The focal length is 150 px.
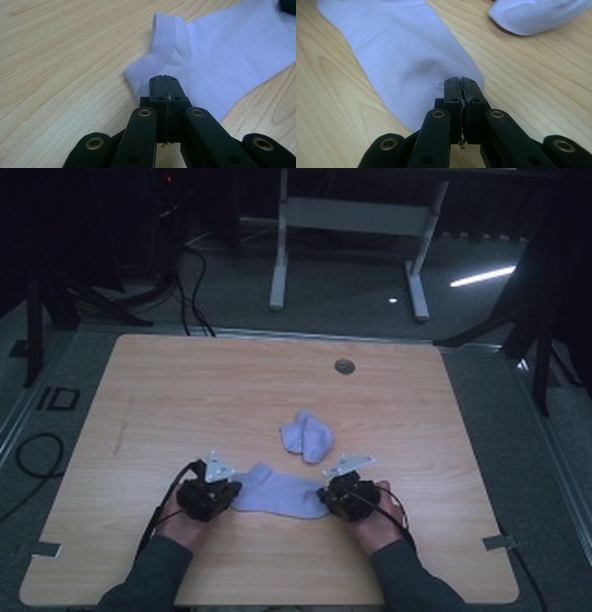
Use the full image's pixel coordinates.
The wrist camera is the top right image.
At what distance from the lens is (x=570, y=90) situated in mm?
114

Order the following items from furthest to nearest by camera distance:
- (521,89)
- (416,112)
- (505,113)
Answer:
(521,89) > (416,112) > (505,113)

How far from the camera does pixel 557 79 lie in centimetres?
11.8

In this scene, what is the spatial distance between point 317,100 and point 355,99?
0.03 meters

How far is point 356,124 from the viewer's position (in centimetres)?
10.9

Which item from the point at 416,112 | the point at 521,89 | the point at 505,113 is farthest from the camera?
the point at 521,89

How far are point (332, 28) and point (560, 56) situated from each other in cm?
20.0

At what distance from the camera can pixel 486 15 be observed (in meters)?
0.14

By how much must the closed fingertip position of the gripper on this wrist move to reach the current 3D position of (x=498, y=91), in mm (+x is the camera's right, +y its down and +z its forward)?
(33, 0, 3)

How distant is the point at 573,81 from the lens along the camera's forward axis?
0.12 m

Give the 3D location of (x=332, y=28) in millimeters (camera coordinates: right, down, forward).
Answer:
(-102, -51, 138)

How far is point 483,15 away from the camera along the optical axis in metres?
0.14

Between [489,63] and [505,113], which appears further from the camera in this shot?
[489,63]

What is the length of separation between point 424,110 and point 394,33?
0.245 ft

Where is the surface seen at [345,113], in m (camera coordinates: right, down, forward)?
(-0.073, 0.022, 0.112)

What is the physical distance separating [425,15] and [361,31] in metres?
0.06

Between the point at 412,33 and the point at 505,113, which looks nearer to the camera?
the point at 505,113

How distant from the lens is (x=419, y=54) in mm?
103

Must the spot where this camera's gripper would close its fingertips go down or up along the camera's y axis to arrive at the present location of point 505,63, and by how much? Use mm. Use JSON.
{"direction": "up", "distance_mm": 23}

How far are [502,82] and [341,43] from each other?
140mm

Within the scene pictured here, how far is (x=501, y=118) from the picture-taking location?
0.214ft

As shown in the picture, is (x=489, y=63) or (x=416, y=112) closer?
(x=416, y=112)

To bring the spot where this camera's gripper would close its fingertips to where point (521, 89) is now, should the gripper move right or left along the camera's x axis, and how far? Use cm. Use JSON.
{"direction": "right", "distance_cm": 5.1}

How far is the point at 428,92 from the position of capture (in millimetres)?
96

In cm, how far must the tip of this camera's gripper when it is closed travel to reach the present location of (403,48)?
5.5

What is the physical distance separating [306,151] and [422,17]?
0.438 ft

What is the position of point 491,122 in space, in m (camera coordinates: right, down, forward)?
(0.020, 0.016, 0.063)
